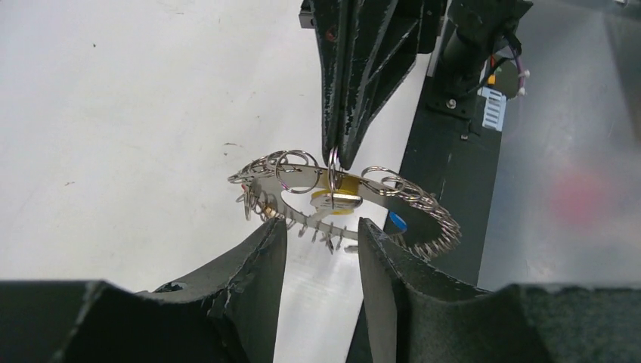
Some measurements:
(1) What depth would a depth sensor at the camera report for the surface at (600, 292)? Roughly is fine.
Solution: roughly 33 millimetres
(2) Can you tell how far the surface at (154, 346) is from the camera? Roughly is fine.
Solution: roughly 42 millimetres
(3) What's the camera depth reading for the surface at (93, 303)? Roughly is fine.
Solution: roughly 33 millimetres
